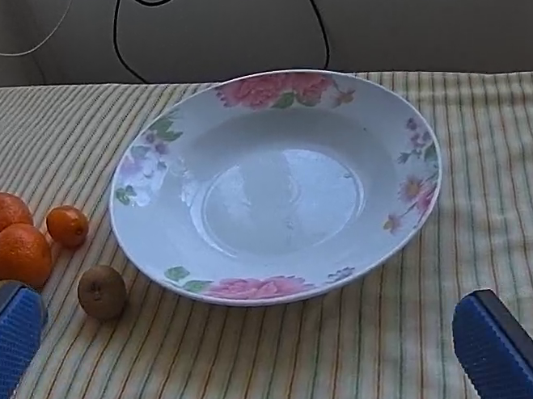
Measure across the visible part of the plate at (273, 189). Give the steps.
True span ≈ 17.6 cm
Opposite edges: (110, 226), (440, 149)
Span in the image = √((440 - 110)² + (226 - 149)²) = 339 px
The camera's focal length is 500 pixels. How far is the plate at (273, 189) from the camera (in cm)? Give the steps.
Depth = focal length × true span / span in the image = 500 × 17.6 / 339 = 26.0 cm
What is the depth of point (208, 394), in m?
0.197
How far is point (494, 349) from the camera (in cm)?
8.3
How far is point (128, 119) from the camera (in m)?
0.383
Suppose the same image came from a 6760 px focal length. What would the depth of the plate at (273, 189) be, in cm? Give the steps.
Depth = focal length × true span / span in the image = 6760 × 17.6 / 339 = 351.0 cm
